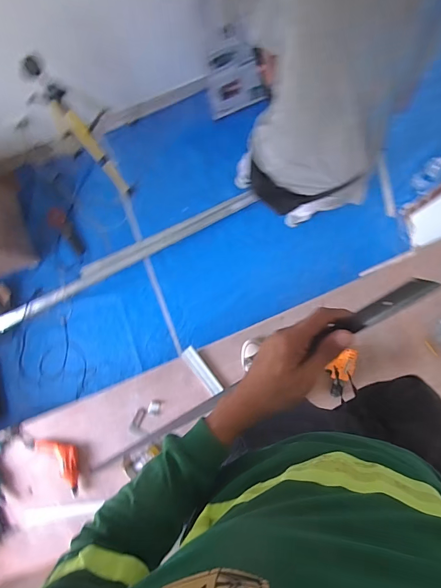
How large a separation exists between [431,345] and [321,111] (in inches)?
33.13

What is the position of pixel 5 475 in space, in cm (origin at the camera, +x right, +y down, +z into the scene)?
(-87.8, 73.9, 136.4)

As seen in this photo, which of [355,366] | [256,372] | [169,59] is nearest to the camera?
[256,372]

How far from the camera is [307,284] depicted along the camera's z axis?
6.921 ft

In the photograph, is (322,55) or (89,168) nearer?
(322,55)

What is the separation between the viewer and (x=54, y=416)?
1.431 metres

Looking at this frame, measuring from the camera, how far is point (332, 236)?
80.09 inches

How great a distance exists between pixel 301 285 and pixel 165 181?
0.930m

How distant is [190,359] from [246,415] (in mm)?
1004

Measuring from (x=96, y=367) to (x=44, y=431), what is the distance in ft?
2.195

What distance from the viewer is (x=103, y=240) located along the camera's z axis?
2108mm

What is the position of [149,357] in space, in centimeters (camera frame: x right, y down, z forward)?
(-41.1, 38.0, 208.0)

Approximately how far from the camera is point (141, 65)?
1940 millimetres

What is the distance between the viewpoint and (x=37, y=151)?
192.6 cm

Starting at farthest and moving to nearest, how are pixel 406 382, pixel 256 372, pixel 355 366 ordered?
pixel 355 366 > pixel 406 382 > pixel 256 372

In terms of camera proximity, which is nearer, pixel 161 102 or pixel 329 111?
pixel 329 111

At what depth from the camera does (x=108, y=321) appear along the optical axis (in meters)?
2.100

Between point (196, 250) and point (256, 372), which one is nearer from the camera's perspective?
point (256, 372)

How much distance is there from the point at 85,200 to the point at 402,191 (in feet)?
5.328

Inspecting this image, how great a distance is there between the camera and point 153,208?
7.018 feet

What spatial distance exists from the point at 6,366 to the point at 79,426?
34.86 inches

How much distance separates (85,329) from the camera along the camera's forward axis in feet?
6.914

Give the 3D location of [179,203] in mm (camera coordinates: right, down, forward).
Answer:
(-229, -464, 2174)
